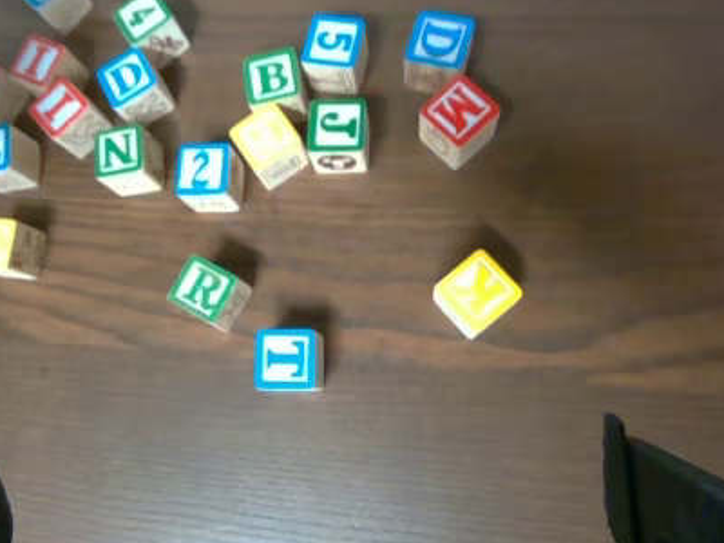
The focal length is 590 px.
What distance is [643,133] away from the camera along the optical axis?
33.0cm

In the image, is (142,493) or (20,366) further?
(20,366)

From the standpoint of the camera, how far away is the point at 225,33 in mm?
367

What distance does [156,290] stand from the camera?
0.335 meters

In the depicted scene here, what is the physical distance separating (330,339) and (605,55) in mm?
217

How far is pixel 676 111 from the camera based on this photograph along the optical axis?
0.332 m

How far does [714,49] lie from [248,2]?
264 mm

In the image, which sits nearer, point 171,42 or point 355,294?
point 355,294

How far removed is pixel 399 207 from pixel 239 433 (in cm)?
15.3

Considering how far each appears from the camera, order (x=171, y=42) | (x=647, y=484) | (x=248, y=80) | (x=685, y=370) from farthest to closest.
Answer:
(x=171, y=42) → (x=248, y=80) → (x=685, y=370) → (x=647, y=484)

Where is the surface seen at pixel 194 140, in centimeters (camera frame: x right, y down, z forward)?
(-10.3, -8.0, 35.3)

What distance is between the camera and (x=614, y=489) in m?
0.098

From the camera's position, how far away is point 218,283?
301mm

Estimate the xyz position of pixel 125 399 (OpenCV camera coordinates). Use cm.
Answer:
(-13.6, 7.4, 32.2)

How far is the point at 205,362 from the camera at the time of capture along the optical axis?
323 mm

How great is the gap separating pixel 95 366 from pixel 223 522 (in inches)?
4.60

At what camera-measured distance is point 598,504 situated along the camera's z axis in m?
0.292

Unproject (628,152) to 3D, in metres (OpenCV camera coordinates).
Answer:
(0.139, -0.062, 0.329)

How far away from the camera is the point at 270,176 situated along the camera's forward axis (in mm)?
327

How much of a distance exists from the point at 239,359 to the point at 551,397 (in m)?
0.164

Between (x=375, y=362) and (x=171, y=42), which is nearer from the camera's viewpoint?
(x=375, y=362)

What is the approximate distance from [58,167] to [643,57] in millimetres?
349

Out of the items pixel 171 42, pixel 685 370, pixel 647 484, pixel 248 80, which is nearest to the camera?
pixel 647 484
